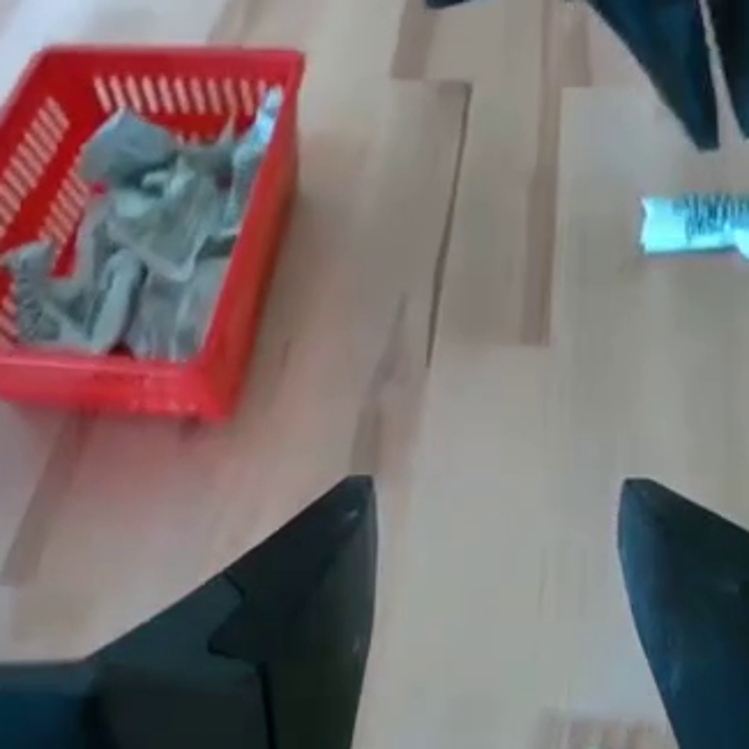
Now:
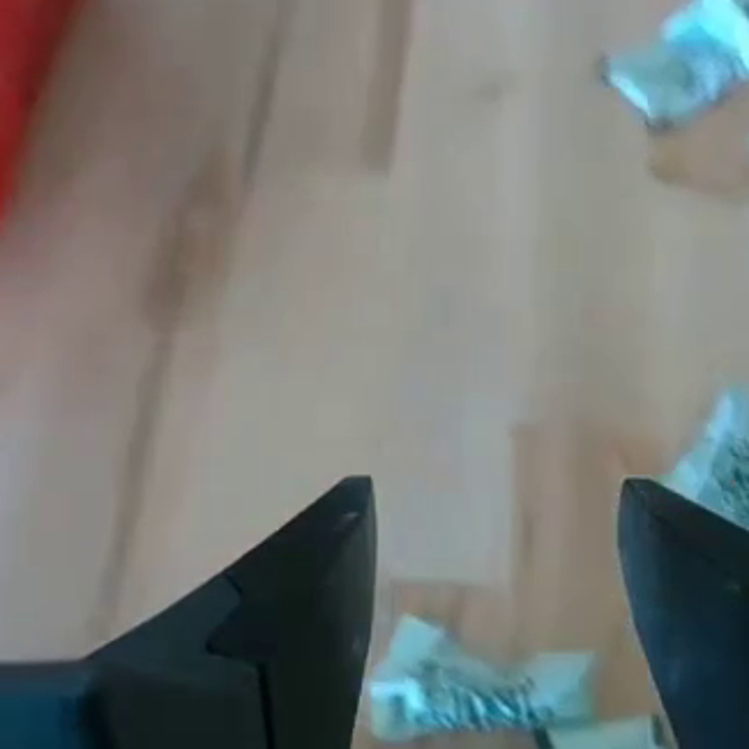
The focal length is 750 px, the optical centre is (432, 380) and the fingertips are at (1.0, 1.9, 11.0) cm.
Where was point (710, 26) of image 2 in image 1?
out of view
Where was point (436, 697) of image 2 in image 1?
out of view
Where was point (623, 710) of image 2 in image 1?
out of view
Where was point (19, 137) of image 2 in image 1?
[252, 337]
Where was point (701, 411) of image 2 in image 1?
out of view
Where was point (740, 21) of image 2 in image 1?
out of view
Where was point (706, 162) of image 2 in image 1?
out of view
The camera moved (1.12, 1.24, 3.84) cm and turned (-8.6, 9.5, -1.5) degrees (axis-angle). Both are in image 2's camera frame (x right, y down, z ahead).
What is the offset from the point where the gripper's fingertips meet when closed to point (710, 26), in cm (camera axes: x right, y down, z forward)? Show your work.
In image 1: out of view, so can't triangulate
Depth ≈ 27.6 cm
Right of the camera ≈ 10.4 cm
Down from the camera ≈ -13.2 cm
Offset = (right, down, depth) − fingertips = (10.4, -13.2, 27.6) − (1.0, 1.9, 11.0) = (9.4, -15.1, 16.6) cm
Between the fingers? no
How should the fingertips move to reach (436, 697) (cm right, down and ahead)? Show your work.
In image 1: out of view, so can't triangulate
Depth ≈ 17.5 cm
Right of the camera = (x − centre x) × depth / focal length = (436 − 432) × 17.5 / 750 = 0.1 cm
Down from the camera = (y − centre y) × depth / focal length = (697 − 380) × 17.5 / 750 = 7.4 cm
Offset = (right, down, depth) − fingertips = (0.1, 7.4, 17.5) − (1.0, 1.9, 11.0) = (-0.9, 5.5, 6.5) cm
Between the fingers? no
